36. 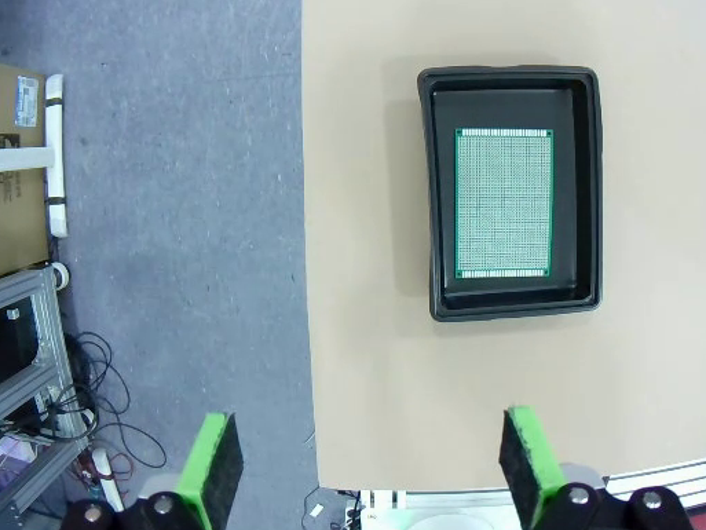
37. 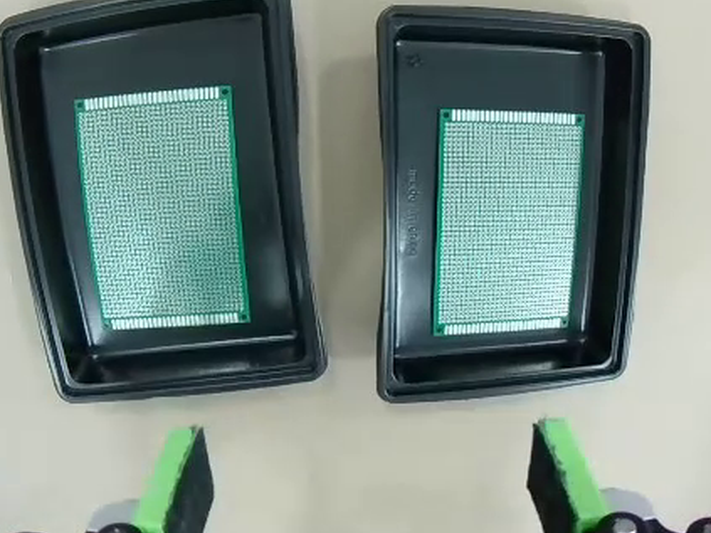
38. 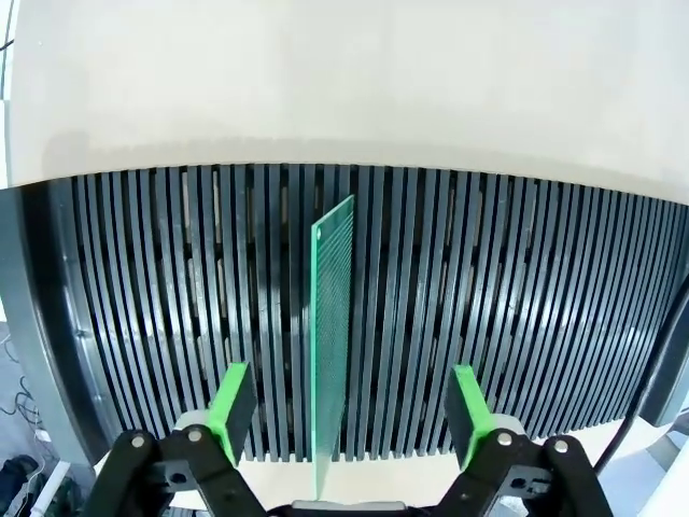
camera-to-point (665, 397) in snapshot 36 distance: 40.8 cm
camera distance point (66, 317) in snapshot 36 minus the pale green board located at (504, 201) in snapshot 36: 105.3 cm
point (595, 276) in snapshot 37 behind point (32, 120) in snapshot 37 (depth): 6.5 cm
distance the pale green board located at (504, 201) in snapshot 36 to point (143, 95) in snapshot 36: 120.6 cm
